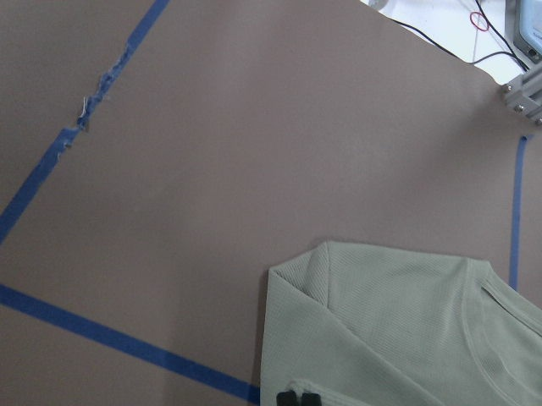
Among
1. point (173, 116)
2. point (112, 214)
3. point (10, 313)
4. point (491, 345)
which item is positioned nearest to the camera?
point (10, 313)

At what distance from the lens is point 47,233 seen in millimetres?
252

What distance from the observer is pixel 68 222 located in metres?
0.258

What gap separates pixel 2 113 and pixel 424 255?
34.3 centimetres

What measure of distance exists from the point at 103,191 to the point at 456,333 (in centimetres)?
30.0

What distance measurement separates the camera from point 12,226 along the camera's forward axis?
24.6cm

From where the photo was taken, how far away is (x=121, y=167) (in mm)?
283

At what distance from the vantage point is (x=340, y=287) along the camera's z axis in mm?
307

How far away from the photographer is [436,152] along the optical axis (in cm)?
39.5

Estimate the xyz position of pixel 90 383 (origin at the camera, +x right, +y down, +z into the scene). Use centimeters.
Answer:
(-10.7, 10.5, 23.2)

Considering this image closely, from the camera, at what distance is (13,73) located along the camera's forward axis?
279 millimetres

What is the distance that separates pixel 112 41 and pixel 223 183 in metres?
0.146

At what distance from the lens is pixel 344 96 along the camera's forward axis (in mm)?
378

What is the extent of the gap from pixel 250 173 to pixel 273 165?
22 millimetres

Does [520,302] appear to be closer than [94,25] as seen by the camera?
No

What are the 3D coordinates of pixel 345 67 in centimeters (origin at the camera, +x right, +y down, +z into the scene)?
(7.3, -13.8, 39.2)

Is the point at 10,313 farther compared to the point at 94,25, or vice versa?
the point at 94,25

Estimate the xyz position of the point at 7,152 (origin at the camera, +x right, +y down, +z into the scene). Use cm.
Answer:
(-17.5, -3.5, 25.9)

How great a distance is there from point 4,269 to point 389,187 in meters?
0.300

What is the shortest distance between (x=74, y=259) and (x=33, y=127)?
98mm

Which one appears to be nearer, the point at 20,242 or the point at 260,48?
the point at 20,242

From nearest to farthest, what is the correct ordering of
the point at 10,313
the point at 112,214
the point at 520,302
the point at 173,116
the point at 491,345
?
the point at 10,313 < the point at 112,214 < the point at 173,116 < the point at 491,345 < the point at 520,302

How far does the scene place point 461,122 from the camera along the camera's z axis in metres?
0.423
